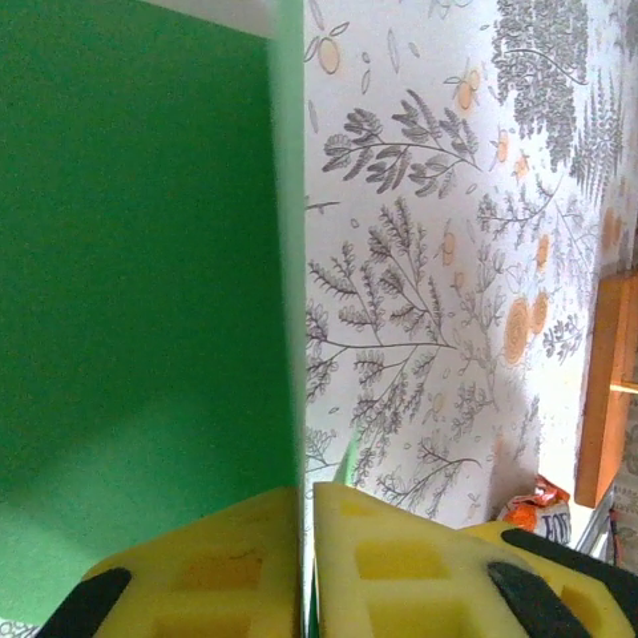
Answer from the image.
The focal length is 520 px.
required TCP move to reach the green sheet @ column 80, row 386 - Left by 4.4 cm; up by 1.8 cm; forward by 1.3 cm
